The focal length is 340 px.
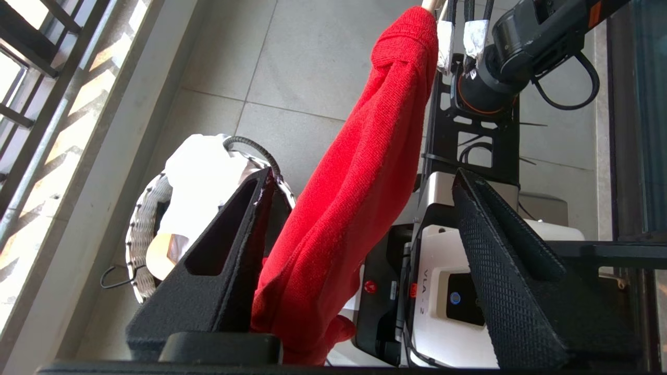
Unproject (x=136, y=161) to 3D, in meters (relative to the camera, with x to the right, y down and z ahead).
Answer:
(-0.601, -0.088, 1.040)

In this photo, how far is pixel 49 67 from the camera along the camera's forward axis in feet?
2.59

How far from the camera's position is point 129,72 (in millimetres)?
935

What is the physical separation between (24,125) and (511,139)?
1.01 m

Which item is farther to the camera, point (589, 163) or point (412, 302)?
point (589, 163)

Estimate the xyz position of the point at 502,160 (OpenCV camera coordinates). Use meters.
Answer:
(0.285, -0.049, 0.567)

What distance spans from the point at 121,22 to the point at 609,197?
1.60 metres

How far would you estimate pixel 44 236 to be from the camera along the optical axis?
0.76 metres

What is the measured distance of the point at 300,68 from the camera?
4.082 feet

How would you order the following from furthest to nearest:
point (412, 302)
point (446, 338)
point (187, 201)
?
point (187, 201) > point (412, 302) > point (446, 338)

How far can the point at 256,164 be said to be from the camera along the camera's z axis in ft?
2.41

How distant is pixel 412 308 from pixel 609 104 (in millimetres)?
1217

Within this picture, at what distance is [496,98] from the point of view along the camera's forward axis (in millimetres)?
522

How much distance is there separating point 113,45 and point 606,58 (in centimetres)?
163.7

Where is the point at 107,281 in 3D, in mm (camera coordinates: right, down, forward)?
(-666, 272, 1000)

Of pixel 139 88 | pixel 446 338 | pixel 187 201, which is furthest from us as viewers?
pixel 139 88

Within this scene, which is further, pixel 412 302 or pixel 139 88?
pixel 139 88

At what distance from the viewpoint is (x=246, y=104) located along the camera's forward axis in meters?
1.20

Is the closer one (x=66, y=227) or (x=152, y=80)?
(x=66, y=227)

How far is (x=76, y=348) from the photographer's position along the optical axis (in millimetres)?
933

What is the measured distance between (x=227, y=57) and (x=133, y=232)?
79.3 cm

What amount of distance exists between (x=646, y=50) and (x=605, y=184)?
18.17 inches

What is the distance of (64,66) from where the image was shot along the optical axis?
0.81 m
